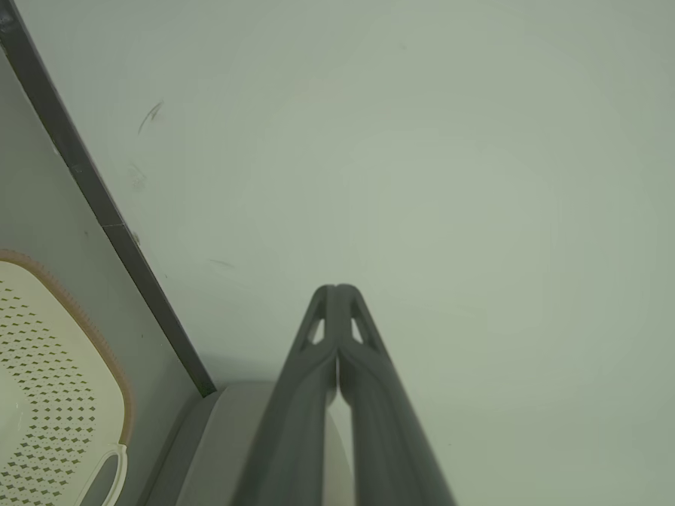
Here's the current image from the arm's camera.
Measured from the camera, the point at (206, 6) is 41 cm away.
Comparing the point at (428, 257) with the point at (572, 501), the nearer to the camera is the point at (428, 257).
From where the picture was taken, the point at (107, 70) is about 46 cm away.
